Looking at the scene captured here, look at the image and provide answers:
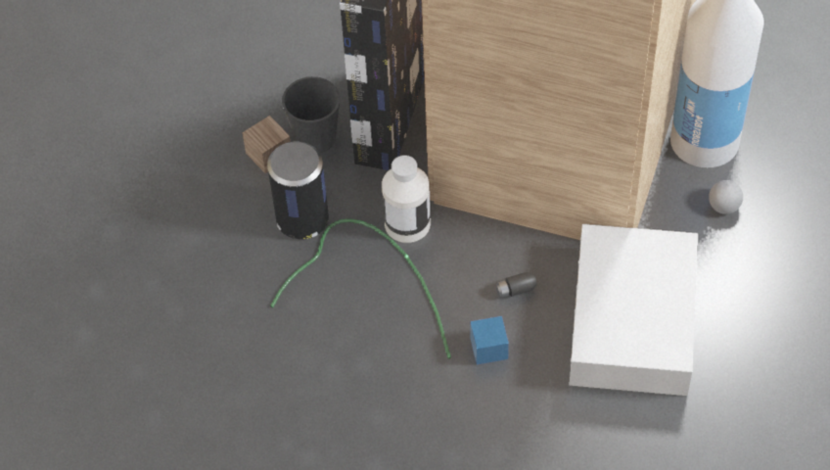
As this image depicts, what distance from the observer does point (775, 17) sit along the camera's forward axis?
2438 mm

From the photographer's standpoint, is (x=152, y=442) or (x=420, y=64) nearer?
(x=152, y=442)

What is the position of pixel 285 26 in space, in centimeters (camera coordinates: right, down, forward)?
(-17.5, -28.1, 245.2)

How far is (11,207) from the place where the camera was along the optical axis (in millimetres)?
2297

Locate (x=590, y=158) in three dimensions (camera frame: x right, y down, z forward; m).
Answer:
(0.203, -0.089, 2.102)

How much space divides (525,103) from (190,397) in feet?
1.712

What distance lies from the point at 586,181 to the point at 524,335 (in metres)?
0.198

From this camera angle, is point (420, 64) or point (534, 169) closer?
point (534, 169)

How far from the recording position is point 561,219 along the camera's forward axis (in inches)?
87.50

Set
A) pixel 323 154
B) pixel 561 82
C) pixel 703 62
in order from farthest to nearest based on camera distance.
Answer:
1. pixel 323 154
2. pixel 703 62
3. pixel 561 82

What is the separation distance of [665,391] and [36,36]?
98.0 centimetres

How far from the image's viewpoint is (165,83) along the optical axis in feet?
7.882

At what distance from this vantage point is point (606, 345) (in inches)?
82.45

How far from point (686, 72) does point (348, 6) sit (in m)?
0.425

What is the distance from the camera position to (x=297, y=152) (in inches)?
85.84

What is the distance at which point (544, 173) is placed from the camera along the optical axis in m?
2.156

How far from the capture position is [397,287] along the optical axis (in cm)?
221.3
